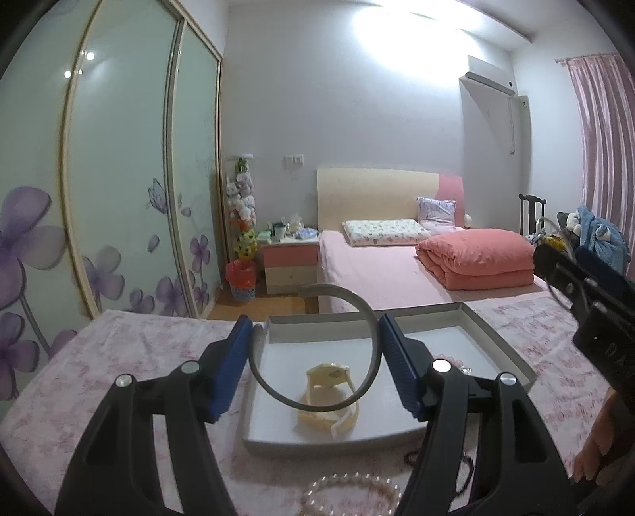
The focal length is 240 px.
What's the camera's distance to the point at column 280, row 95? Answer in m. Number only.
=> 1.832
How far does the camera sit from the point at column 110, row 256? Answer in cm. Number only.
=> 74.5
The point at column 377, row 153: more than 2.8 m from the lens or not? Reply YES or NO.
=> NO
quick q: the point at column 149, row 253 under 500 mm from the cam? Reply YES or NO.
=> NO
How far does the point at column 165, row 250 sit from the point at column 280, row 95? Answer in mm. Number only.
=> 1643
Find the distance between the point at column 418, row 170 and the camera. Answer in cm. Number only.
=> 207.4
